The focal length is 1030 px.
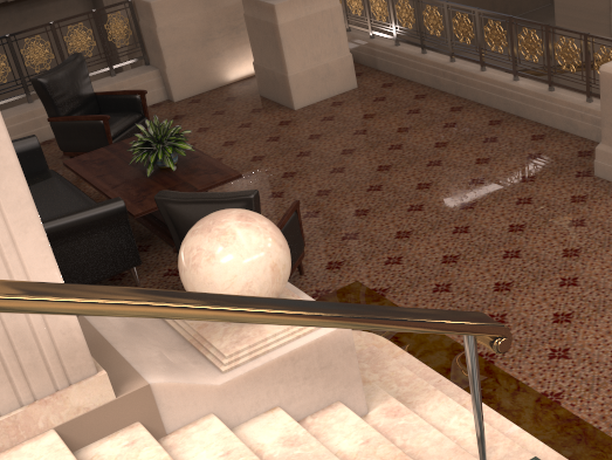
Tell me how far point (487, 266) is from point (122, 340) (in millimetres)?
2753

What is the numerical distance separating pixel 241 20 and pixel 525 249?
5.14 meters

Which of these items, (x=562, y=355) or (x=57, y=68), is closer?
(x=562, y=355)

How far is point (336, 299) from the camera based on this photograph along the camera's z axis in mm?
6530

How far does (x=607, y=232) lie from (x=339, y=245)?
1.82 meters

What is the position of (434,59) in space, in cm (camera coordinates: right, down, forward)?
(119, -155, 965)

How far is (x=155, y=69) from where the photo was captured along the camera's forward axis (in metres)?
10.7

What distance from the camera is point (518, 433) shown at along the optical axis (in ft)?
16.3

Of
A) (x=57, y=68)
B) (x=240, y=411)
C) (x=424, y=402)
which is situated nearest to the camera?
(x=240, y=411)

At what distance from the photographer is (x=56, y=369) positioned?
402 cm

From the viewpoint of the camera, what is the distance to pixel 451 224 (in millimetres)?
7171

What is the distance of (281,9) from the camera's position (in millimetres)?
9525

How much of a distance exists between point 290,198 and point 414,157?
1079mm

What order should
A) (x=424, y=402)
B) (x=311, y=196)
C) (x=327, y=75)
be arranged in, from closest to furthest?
(x=424, y=402)
(x=311, y=196)
(x=327, y=75)

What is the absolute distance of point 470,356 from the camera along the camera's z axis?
4265 millimetres

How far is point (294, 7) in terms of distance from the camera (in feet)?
31.4

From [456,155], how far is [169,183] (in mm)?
2275

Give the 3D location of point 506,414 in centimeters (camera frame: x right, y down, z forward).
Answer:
(102, 93, 512)

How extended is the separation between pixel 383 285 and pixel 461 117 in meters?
2.83

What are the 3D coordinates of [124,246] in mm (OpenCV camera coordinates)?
(-1189, 120, 7016)

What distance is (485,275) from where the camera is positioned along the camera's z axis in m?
6.44

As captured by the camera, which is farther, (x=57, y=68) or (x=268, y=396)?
(x=57, y=68)
